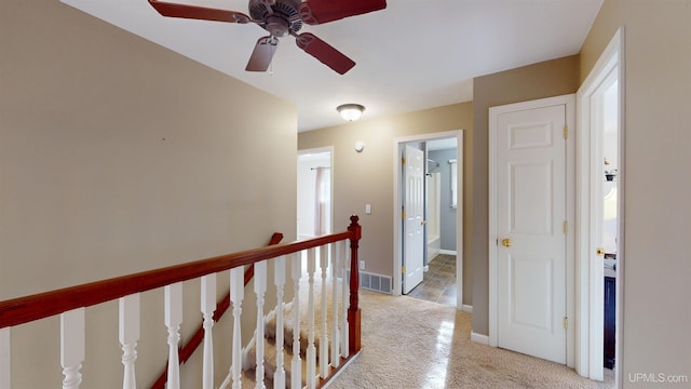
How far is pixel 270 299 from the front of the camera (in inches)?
109

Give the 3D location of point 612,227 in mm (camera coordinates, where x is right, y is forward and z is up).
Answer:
(2434, 2521, -300)

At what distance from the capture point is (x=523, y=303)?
2.16 metres

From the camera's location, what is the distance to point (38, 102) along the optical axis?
4.73ft

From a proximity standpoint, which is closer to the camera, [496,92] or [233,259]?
[233,259]

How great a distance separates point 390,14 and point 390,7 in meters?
0.07

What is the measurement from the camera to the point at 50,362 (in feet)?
4.73

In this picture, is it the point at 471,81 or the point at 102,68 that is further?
the point at 471,81

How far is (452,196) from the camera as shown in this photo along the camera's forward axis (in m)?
5.82

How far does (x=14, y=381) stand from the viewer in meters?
1.32

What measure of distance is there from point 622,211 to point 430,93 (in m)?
1.93

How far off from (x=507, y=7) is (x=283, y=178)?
7.51 feet

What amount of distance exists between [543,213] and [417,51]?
1.53m

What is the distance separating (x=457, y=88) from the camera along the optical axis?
2.63 metres

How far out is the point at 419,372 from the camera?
196cm

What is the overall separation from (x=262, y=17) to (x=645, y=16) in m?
1.53

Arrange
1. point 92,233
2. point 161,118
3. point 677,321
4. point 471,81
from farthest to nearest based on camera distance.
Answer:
1. point 471,81
2. point 161,118
3. point 92,233
4. point 677,321

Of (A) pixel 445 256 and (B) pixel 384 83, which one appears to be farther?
(A) pixel 445 256

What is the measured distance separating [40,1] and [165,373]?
7.68 feet

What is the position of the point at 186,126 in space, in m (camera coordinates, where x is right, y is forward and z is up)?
(-1.21, 2.11, 0.51)

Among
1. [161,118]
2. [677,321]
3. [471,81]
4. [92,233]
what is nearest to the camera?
[677,321]

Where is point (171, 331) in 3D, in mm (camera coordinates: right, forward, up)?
(-632, 1003, -495)

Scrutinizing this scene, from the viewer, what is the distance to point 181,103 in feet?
6.84
